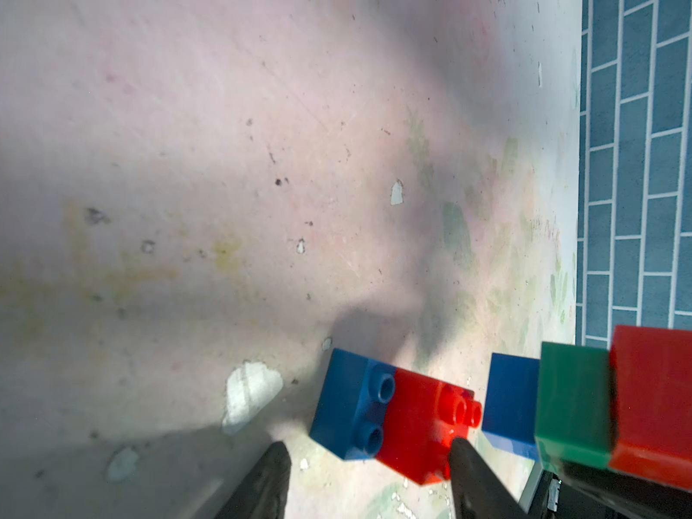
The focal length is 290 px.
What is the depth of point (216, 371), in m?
0.074
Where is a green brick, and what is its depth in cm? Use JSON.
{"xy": [574, 371], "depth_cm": 9.4}
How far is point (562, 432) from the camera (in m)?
0.089
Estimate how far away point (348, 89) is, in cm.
9.9
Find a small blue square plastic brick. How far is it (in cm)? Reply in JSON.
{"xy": [357, 388], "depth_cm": 9.0}
